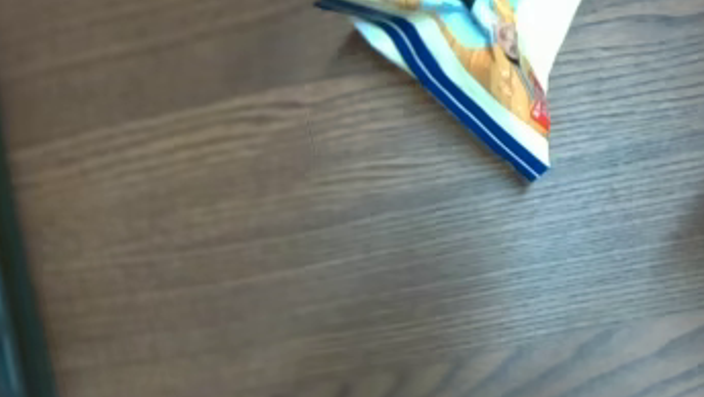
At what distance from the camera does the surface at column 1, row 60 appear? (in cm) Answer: 41.0 cm
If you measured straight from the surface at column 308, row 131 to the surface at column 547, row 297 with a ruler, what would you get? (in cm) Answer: 15.5 cm
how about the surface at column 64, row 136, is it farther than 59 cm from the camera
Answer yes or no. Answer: no
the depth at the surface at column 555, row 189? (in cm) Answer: 34.0 cm
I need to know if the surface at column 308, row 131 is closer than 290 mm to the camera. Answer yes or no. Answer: no
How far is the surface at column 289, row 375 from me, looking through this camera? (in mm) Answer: 356 mm
